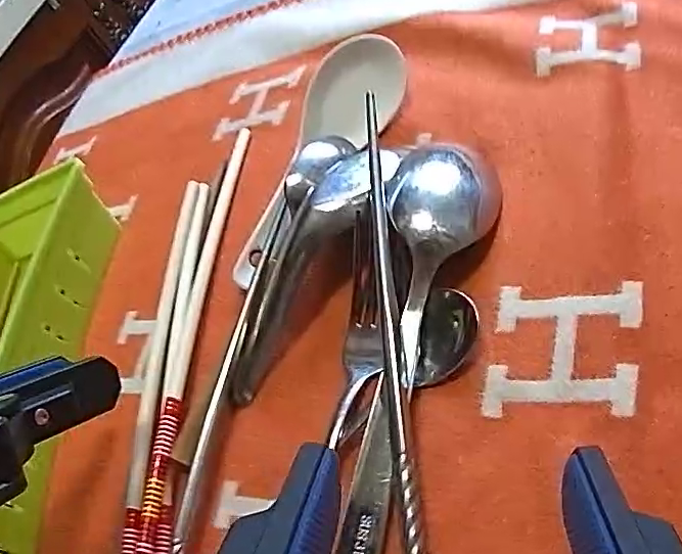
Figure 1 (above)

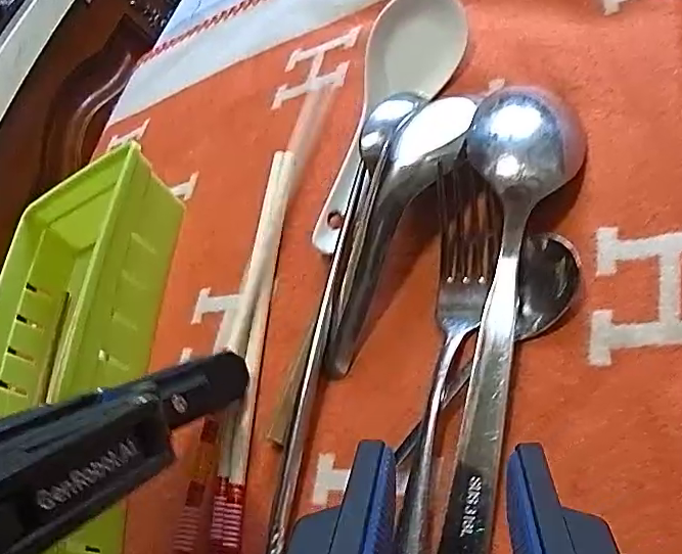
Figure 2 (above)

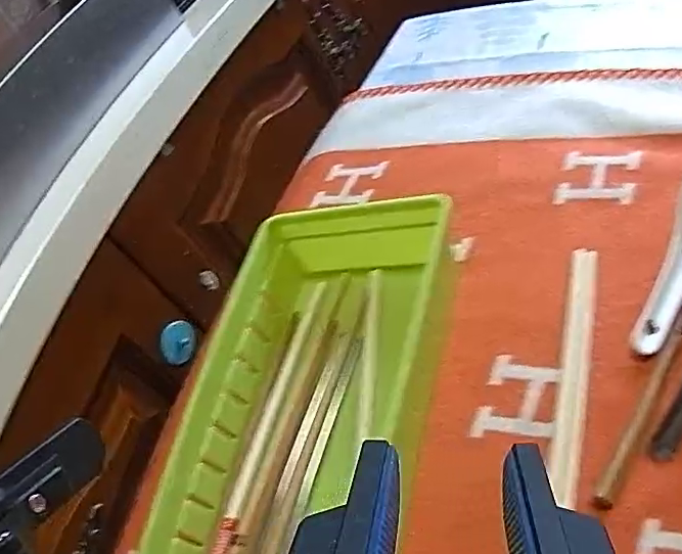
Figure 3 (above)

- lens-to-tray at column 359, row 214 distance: 35 centimetres.
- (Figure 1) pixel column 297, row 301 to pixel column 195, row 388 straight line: 5 centimetres.
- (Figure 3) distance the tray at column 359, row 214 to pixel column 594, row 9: 31 centimetres.
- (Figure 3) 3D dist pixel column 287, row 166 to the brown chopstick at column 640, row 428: 51 centimetres.
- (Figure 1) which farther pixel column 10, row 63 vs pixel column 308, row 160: Pixel column 10, row 63.
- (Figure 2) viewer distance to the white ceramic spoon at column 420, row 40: 26 centimetres.
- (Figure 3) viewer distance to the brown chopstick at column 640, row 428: 24 centimetres.
